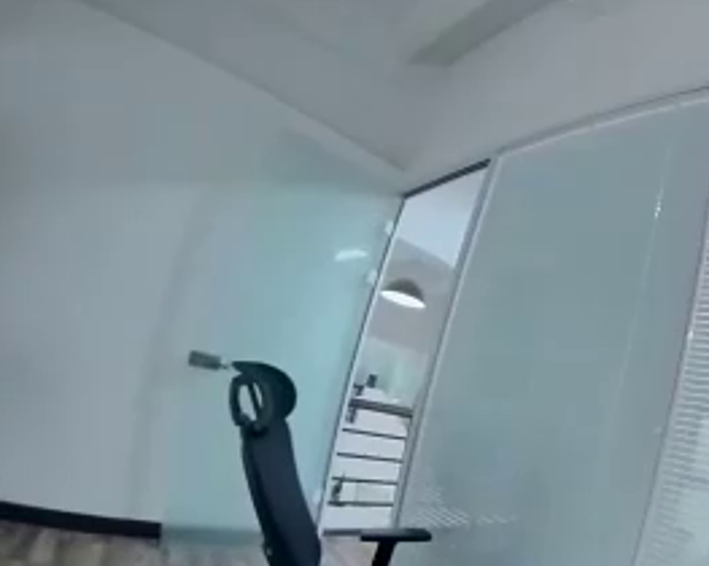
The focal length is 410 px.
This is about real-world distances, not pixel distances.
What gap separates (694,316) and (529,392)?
2.009 feet

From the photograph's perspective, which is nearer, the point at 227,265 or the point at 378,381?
the point at 227,265

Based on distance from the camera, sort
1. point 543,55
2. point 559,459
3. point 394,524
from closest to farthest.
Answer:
point 559,459, point 394,524, point 543,55

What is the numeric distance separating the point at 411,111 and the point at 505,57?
0.81m

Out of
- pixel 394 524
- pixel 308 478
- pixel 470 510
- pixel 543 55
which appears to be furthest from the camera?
pixel 308 478

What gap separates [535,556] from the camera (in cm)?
97.0

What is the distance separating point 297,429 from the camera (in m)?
2.51

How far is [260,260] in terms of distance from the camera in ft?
8.31

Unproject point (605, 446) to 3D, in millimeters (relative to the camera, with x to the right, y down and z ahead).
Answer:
(664, 440, 913)

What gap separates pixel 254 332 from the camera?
248.2 centimetres

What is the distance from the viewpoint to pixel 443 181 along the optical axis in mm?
2495

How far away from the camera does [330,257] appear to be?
2.69m

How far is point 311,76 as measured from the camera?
9.188 ft

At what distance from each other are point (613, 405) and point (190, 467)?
2.21m

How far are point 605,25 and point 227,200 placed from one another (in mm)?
2126

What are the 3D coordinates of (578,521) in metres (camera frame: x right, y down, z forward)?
(0.579, 0.667, 0.890)

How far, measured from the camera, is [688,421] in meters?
0.72

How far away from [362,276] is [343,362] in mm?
552

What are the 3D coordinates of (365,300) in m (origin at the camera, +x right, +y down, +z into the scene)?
(0.066, 0.109, 2.752)

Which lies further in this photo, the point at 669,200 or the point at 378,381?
the point at 378,381

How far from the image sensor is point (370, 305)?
2.75 meters

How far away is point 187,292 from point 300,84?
4.605 feet
